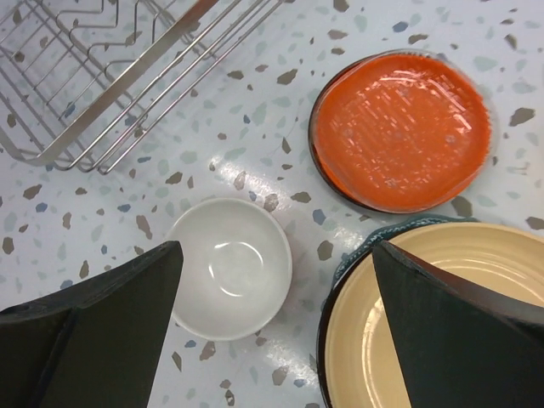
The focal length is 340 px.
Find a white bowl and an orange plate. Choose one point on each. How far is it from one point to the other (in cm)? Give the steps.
White bowl: at (229, 265), depth ≈ 32.9 cm
Orange plate: at (399, 127), depth ≈ 30.6 cm
Difference in the image plane ≈ 20.6 cm
Depth difference = 32.9 - 30.6 = 2.3 cm
Straight-line distance = √(difference in the image plane² + depth difference²) = √(20.6² + 2.3²) = 20.7 cm
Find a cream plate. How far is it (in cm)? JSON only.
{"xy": [374, 340], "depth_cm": 24.8}
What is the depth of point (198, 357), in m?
0.317
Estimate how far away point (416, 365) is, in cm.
10.4
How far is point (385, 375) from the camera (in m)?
0.241
